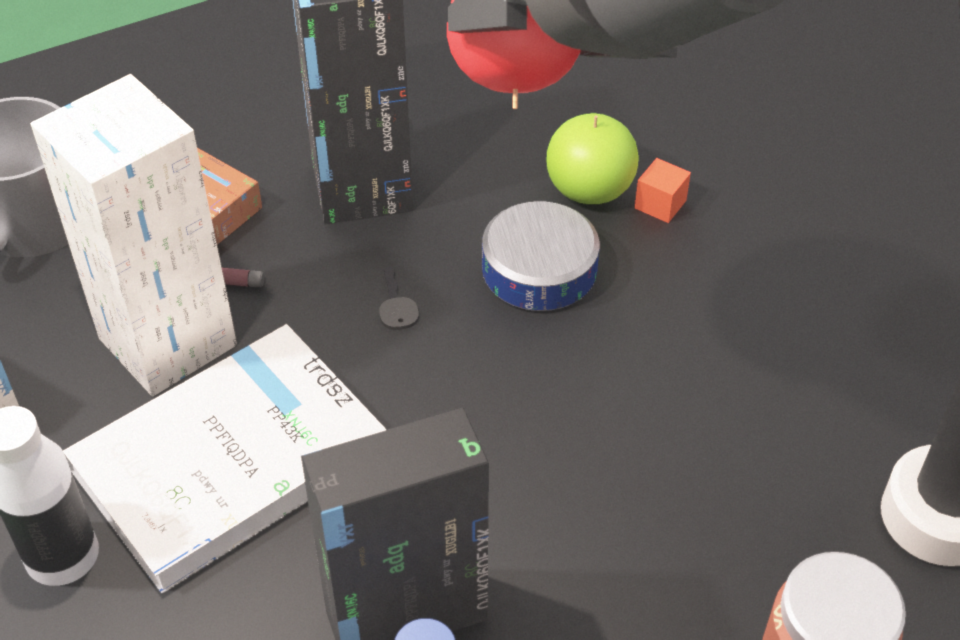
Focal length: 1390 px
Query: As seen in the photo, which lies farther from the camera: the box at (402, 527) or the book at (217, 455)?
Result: The book
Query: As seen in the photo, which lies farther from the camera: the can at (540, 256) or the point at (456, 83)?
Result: The point at (456, 83)
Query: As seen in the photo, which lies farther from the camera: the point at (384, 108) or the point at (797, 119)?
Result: The point at (797, 119)
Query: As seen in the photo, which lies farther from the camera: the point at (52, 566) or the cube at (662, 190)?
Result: The cube at (662, 190)
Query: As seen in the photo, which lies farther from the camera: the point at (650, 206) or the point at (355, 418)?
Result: The point at (650, 206)
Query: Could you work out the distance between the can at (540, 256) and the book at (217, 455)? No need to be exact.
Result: 269 mm
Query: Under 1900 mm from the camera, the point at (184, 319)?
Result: Yep
